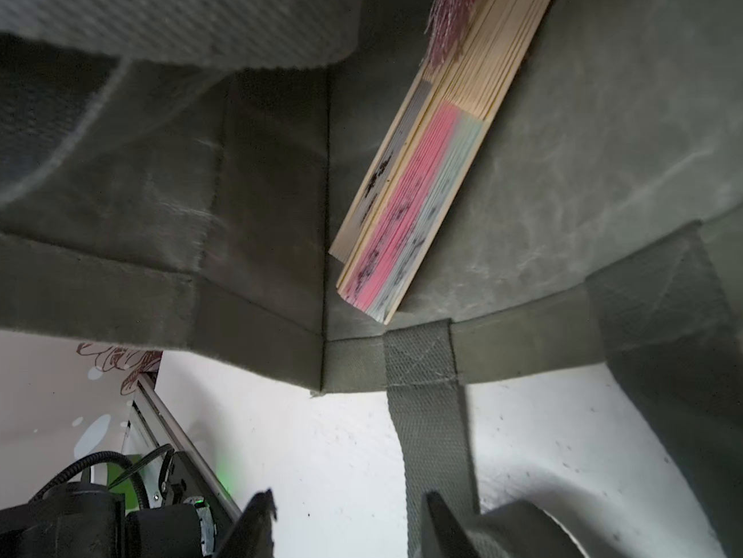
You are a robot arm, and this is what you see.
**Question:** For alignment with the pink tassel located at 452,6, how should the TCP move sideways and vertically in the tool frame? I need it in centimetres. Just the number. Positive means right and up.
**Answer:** [5.3, 12.2]

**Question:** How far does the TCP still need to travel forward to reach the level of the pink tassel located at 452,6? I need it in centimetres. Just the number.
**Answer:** 17.4

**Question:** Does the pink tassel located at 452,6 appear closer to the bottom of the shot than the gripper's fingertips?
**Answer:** no

